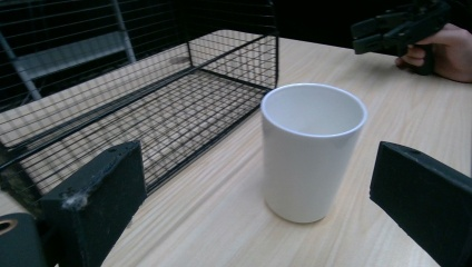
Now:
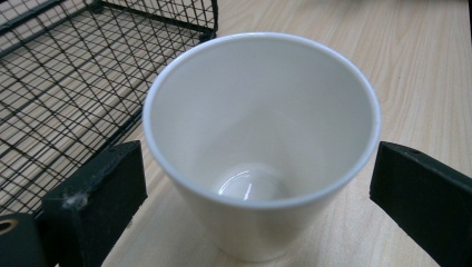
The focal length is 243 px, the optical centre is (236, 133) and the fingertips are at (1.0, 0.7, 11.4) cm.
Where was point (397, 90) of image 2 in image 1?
[408, 139]
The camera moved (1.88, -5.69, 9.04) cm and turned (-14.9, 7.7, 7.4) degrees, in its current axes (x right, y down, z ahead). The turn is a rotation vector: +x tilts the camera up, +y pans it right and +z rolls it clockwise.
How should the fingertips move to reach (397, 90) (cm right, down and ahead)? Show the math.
In image 1: (408, 139)
Lens distortion: small
Without the rotation = (408, 139) rotated by (14.9, -7.7, -7.4) degrees = (364, 57)
Parallax in x = 364 − 397 = -33 px
Pixels from centre = 364 − 236 = 128 px
Depth = (focal length × move right − pixels from centre × move ahead) ÷ parallax = (243 × 1.88 − 128 × 9.04) ÷ (-33) = (456.84 − 1157.12) ÷ (-33) = -700.28 ÷ (-33) = 21.2 cm
Right of the camera ≈ 14.3 cm
Down from the camera ≈ -3.8 cm
From the fingertips = (right, down, depth) − fingertips = (14.3, -3.8, 21.2) − (1.0, 0.7, 11.4) = (13.3, -4.5, 9.8) cm
Is that point where the fingertips would close? no
